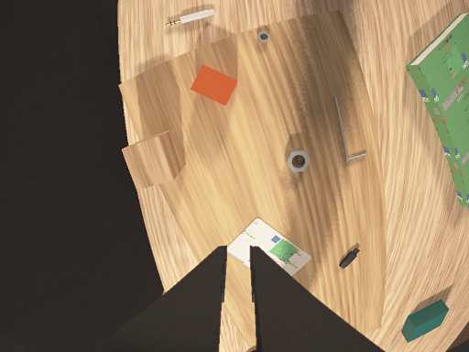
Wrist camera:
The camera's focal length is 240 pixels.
the nut at [301, 164] lateral offset from jaws	5.8cm to the right
the plug at [191, 16] sideways distance from gripper	4.1cm to the left
gripper centering move for the nut at [266, 34]	2.3cm to the right / 11.5cm up
shift to point the gripper at the block at [214, 84]	1.8cm to the left / 6.9cm up
gripper lateral delta to pixel [465, 247]	39.4cm to the right
the block at [154, 159] offset above or below gripper aim (wrist camera)	1.5cm up
